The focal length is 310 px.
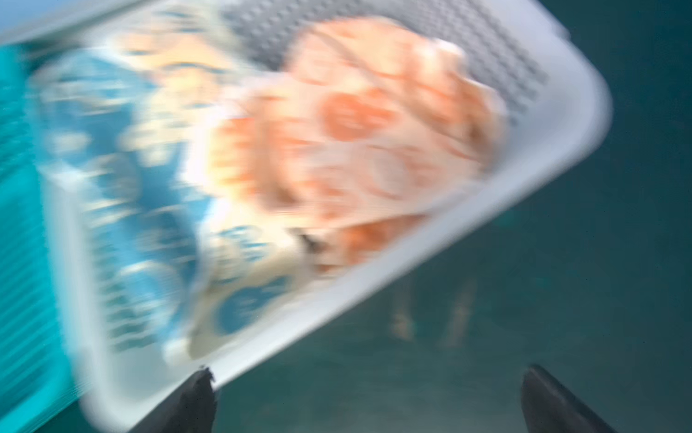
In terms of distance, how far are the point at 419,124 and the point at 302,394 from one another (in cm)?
23.0

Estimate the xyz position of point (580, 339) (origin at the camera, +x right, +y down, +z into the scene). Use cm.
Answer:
(17.7, 8.6, 22.7)

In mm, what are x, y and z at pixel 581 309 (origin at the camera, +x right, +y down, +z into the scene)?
(181, 67, 231)

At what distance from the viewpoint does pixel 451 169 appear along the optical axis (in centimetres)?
21.3

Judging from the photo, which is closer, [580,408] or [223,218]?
[580,408]

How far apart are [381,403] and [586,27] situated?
0.374m

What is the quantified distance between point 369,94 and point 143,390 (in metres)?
0.241

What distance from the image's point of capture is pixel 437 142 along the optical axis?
0.218 metres

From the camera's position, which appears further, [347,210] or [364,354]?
[364,354]

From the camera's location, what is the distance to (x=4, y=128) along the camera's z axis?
0.362 meters

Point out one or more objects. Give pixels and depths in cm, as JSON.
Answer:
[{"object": "white perforated plastic basket", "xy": [577, 110], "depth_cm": 16.8}, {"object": "blue-and-cream cloth towel", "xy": [115, 182], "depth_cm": 24.5}]

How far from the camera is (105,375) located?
202mm

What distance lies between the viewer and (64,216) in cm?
24.1

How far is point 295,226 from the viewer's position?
22.7 centimetres

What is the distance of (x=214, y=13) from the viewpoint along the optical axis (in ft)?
0.961

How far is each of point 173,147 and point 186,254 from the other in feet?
0.269

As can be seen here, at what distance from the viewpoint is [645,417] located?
0.675ft

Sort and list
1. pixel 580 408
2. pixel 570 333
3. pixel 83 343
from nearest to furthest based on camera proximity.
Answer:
1. pixel 580 408
2. pixel 83 343
3. pixel 570 333
